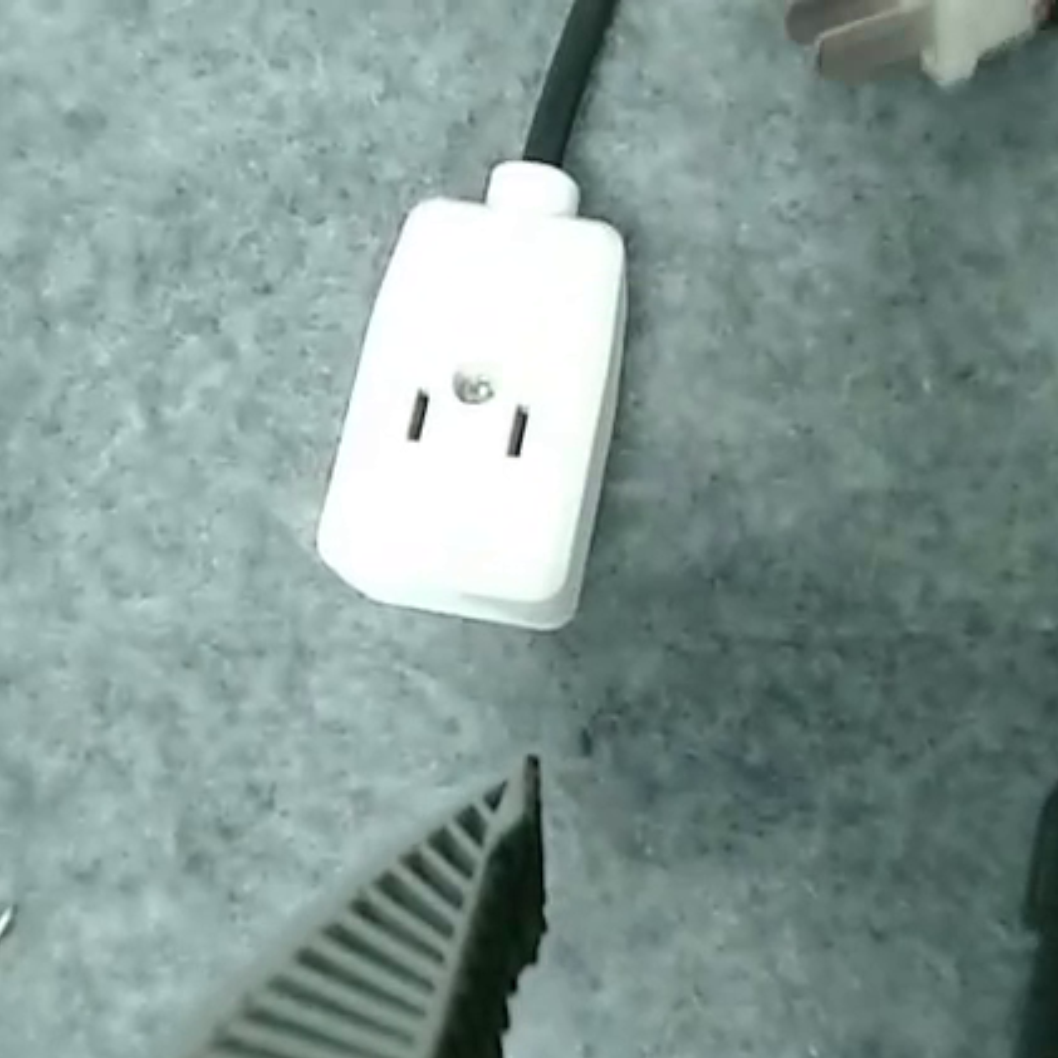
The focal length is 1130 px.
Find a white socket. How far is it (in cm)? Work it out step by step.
Pixel: (476, 415)
Endpoints: (436, 612), (540, 164)
Size in the image = √((540 - 436)² + (612 - 164)²) = 460 px
Real size ≈ 5.8 cm
Distance = focal length · real size / size in the image = 1130 · 5.8 / 460 = 14.2 cm
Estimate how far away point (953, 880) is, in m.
0.149
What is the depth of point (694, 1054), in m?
0.149
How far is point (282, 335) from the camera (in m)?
0.157
